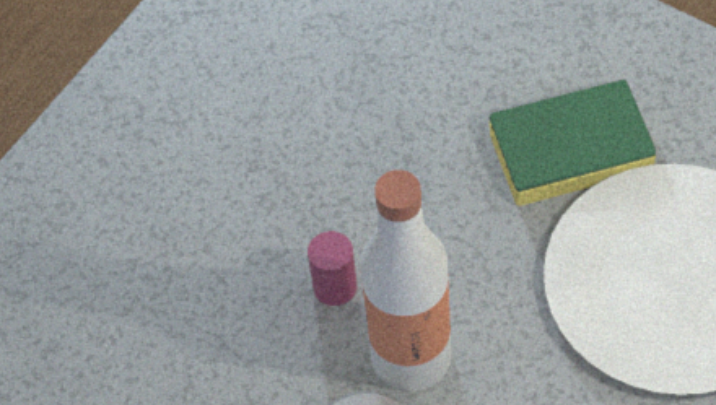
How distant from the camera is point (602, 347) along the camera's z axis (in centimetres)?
151.6

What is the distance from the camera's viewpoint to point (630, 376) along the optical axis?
1500 millimetres

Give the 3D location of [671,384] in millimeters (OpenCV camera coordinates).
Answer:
(229, 133, 1494)

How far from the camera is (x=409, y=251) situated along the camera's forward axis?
1.378 meters

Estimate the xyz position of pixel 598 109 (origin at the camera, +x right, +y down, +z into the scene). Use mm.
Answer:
(188, -73, 1611)

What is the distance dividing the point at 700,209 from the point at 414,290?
0.966 feet

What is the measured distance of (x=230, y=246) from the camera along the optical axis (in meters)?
1.596

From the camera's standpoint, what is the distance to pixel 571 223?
157.3cm

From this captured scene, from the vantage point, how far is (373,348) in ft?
4.908

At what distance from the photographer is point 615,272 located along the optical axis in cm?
155.8

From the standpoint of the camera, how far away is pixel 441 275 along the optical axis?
1.409 meters

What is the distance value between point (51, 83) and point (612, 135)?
1124mm

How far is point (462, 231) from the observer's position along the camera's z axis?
159.0cm

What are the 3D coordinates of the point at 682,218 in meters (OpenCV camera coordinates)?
(0.250, 0.013, 1.580)
